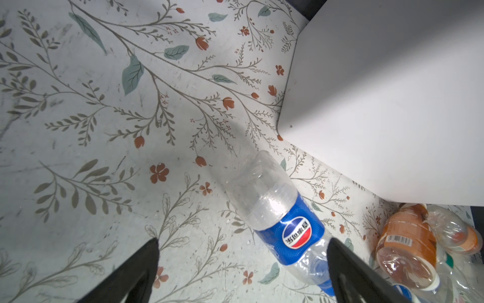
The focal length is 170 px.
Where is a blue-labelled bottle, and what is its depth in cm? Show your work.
Pixel: (266, 199)
Edge pixels: (266, 245), (312, 211)
Apparent size = sqrt((312 - 266)^2 + (245 - 211)^2) = 57 px
Real size: about 4.9 cm
Distance from the camera = focal length * real size / apparent size = 170 * 4.9 / 57 = 14.6 cm
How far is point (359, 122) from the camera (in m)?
0.15
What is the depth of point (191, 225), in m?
0.16
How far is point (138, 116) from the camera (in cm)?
15.6
